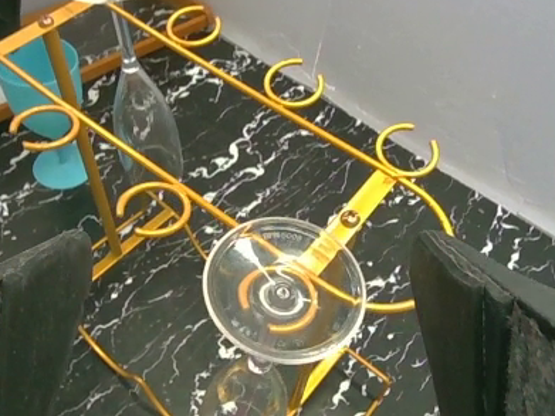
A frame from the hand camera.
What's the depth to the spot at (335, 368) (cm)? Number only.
57.6
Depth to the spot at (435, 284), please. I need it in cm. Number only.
13.1
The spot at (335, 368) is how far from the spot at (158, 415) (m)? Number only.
0.179
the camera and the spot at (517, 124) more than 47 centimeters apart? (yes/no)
yes
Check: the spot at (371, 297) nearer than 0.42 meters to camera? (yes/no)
no
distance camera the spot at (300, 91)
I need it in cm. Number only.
83.1
